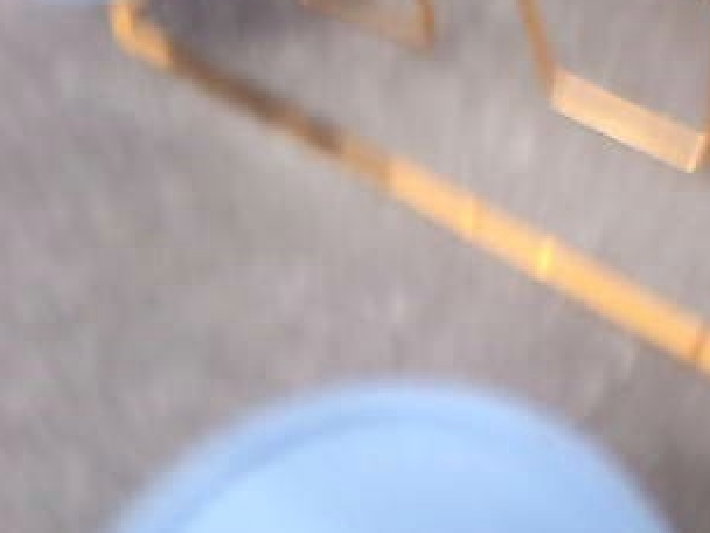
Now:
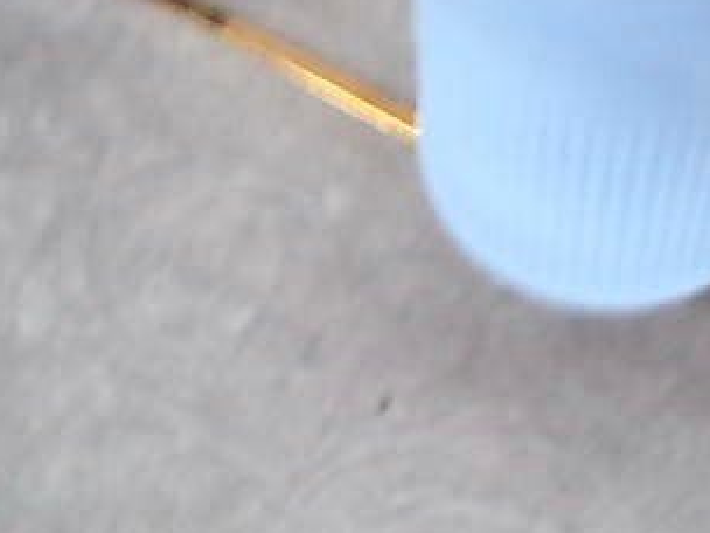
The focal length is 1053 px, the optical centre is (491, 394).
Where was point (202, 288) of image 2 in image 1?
[230, 389]
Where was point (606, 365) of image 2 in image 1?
[705, 523]
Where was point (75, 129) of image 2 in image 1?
[138, 222]
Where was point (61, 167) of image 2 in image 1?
[112, 255]
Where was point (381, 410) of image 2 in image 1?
out of view
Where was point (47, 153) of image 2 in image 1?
[102, 241]
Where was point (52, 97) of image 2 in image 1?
[124, 192]
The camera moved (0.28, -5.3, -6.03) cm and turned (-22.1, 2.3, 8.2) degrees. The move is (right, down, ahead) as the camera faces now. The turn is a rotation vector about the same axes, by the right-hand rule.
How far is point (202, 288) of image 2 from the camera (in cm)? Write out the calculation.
Match in image 1: (230, 389)
Lens distortion: small
Without the rotation = (230, 389) rotated by (22.1, -2.3, -8.2) degrees = (134, 5)
Shift in y = 5 − 288 = -283 px
Pixels from centre = 5 − 394 = -389 px
Depth = (focal length × move down − pixels from centre × move ahead) ÷ shift = (1053 × (-5.3) − (-389) × (-6.03)) ÷ (-283) = (-5580.9 − 2345.67) ÷ (-283) = -7926.57 ÷ (-283) = 28.0 cm
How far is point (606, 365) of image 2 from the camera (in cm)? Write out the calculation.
Match in image 1: (705, 523)
Lens distortion: small
Without the rotation = (705, 523) rotated by (22.1, -2.3, -8.2) degrees = (654, 81)
Shift in y = 81 − 365 = -284 px
Pixels from centre = 81 − 394 = -313 px
Depth = (focal length × move down − pixels from centre × move ahead) ÷ shift = (1053 × (-5.3) − (-313) × (-6.03)) ÷ (-284) = (-5580.9 − 1887.39) ÷ (-284) = -7468.29 ÷ (-284) = 26.3 cm
